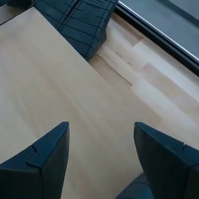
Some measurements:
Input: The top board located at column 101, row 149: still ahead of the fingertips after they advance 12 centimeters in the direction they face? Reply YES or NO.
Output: NO.
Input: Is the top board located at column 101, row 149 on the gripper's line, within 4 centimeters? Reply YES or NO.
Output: NO.
